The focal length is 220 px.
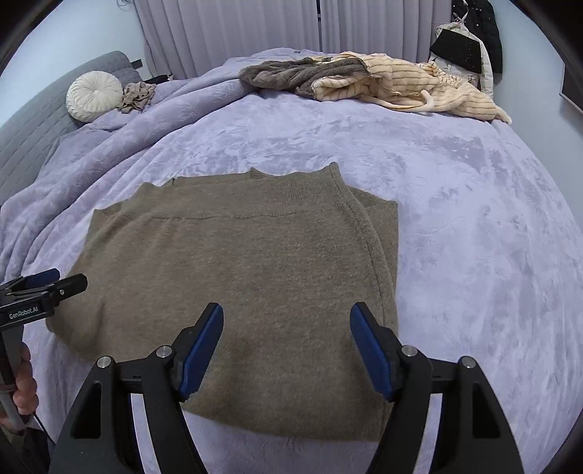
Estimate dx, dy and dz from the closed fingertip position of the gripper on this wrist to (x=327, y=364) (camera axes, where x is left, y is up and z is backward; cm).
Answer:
(-2.9, -4.6, -1.4)

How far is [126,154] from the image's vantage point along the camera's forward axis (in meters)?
0.395

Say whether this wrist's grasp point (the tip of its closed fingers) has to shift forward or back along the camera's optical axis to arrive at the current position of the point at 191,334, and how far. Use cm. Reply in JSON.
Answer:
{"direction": "back", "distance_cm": 4.3}

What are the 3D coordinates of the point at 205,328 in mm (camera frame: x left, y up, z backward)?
(36, -36, -93)

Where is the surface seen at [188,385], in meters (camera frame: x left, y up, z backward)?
(0.034, -0.048, -0.062)

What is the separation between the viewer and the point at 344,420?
116 mm

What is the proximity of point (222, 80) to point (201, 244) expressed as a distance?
576mm

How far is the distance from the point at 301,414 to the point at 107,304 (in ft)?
0.784

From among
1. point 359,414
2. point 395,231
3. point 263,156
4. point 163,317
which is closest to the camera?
point 359,414

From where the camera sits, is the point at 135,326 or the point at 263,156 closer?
the point at 135,326

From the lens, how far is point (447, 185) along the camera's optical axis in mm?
242

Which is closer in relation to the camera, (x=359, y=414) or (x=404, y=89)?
(x=359, y=414)

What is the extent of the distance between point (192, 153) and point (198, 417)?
394mm

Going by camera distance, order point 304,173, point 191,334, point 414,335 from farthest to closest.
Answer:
point 304,173 > point 414,335 > point 191,334

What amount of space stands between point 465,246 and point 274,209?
224mm

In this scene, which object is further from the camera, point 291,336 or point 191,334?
point 291,336

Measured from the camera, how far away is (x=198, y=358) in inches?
3.06

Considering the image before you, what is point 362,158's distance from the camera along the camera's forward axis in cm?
28.6

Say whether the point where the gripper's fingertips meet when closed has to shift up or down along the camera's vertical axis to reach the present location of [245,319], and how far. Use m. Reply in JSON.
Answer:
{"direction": "down", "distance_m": 0.021}

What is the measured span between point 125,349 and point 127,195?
282 millimetres

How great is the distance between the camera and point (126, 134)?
384mm

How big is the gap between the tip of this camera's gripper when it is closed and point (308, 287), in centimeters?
5.8

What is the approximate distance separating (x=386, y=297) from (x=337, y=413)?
0.093m

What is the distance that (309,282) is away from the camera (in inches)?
7.35

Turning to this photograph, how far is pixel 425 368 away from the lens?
60mm

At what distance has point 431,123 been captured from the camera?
1.095 ft

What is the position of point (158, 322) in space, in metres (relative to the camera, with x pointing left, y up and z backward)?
(0.119, -0.068, -0.178)
